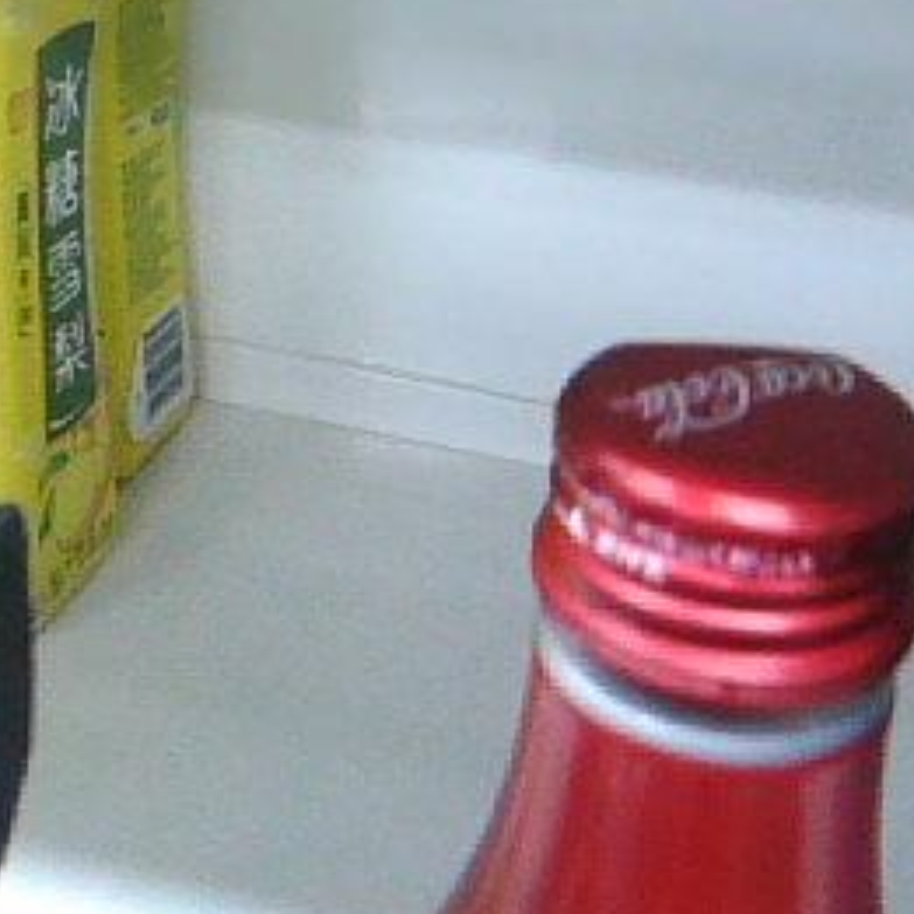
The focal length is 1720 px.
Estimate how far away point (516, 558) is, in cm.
43.3
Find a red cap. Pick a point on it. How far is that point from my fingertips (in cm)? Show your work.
Where the fingertips would meet: at (500, 631), depth ≈ 12.0 cm
Red cap: at (740, 492), depth ≈ 11.4 cm
Ahead = object depth - fingertip depth = 11.4 - 12.0 = -0.6 cm
Right of the fingertips ≈ 1.6 cm
Down from the fingertips ≈ -1.1 cm
Total distance = √(ahead² + right² + down²) = √((-0.6)² + 1.6² + (-1.1)²) = 2.0 cm
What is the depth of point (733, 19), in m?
0.412
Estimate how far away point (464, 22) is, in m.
0.431
